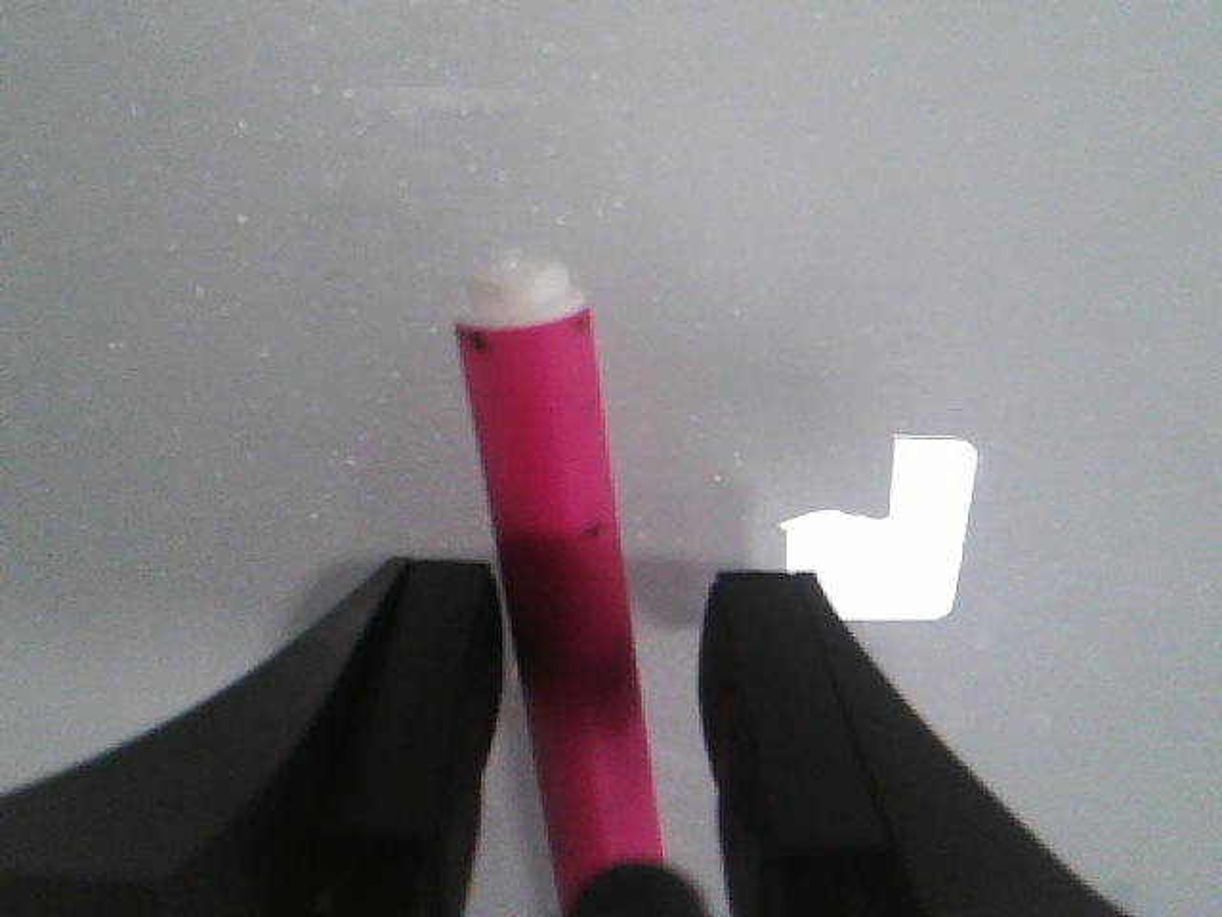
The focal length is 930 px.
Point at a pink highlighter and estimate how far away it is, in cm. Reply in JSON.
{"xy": [527, 325], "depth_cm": 10.6}
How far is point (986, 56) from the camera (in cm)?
11.5
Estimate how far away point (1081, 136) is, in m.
0.119
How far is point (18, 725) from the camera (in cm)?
12.6
